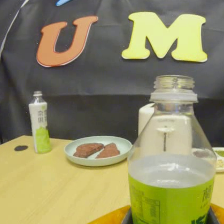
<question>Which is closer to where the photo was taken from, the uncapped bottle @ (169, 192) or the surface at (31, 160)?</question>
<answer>That's the uncapped bottle @ (169, 192).</answer>
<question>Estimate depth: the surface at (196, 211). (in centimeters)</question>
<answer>It's roughly 8.5cm from the lens.</answer>
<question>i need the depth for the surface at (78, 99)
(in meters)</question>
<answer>The surface at (78, 99) sits about 0.718m away.</answer>
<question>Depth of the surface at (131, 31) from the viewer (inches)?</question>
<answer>About 26.0in from the camera.</answer>
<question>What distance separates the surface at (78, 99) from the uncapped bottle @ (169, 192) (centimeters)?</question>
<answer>Looks like 66.5cm.</answer>
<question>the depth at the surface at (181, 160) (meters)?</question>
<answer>It's 0.095m away.</answer>
